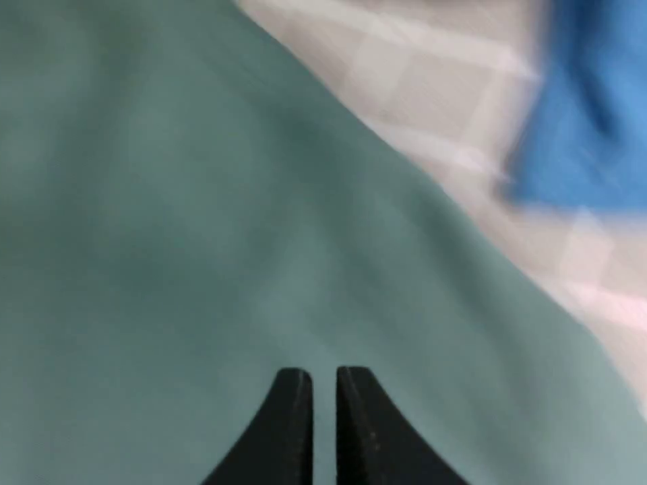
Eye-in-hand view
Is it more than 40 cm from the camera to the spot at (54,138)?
no

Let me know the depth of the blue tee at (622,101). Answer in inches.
7.8

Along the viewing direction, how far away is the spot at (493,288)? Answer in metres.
0.197

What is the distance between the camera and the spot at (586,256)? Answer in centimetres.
20.2

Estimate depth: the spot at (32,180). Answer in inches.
7.2

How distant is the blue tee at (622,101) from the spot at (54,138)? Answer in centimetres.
17.5

